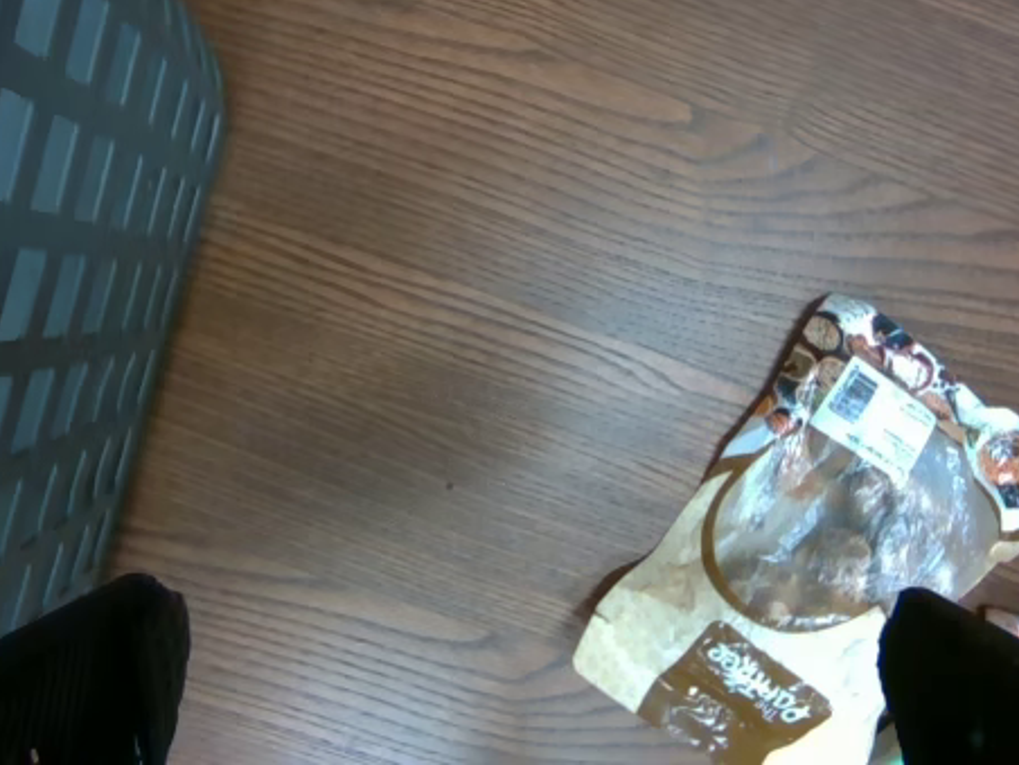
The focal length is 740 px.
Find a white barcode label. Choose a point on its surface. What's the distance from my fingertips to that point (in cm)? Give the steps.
Where the fingertips would meet: at (521, 620), depth ≈ 9.5 cm
White barcode label: at (873, 418), depth ≈ 34.6 cm
Forward = object depth - fingertip depth = 34.6 - 9.5 = 25.1 cm
Right of the fingertips ≈ 16.4 cm
Down from the fingertips ≈ -0.7 cm
Total distance = √(forward² + right² + down²) = √(25.1² + 16.4² + (-0.7)²) = 30.0 cm
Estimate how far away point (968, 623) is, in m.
0.081
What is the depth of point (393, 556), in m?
0.371
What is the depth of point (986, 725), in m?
0.076
